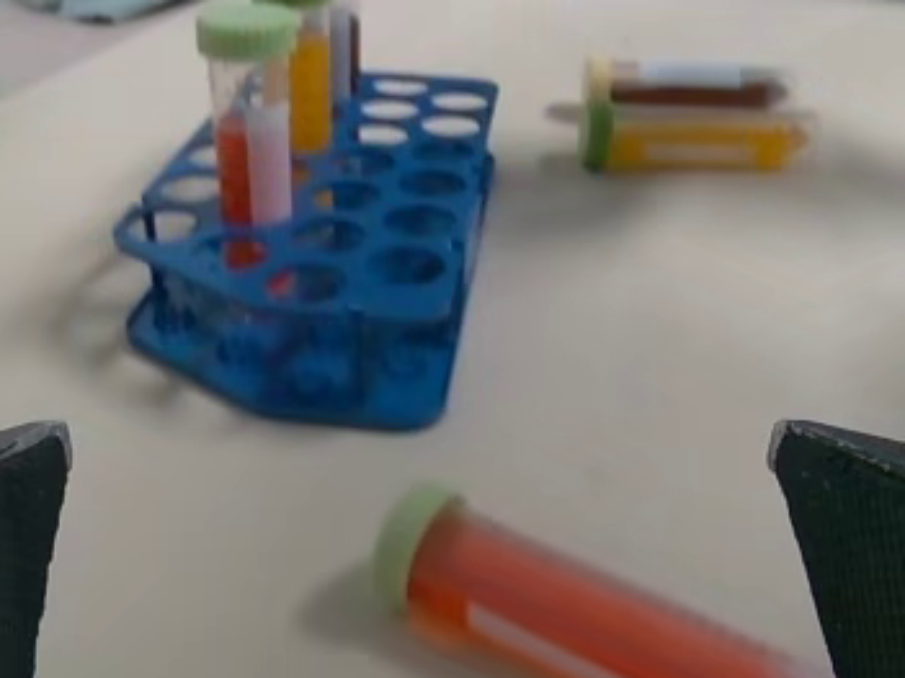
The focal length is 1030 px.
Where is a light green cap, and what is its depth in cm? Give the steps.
Location: (233, 29)
Endpoints: (197, 32), (295, 32)
Apparent size = 295 − 197 = 98 px
Real size ≈ 3.3 cm
Distance from the camera = focal length × real size / apparent size = 1030 × 3.3 / 98 = 34.7 cm
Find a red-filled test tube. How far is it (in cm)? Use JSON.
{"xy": [684, 676], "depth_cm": 22.6}
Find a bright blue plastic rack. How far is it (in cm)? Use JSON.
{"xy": [313, 346], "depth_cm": 36.7}
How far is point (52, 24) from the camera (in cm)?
81.9
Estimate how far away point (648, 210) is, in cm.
49.3
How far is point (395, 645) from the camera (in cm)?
27.5
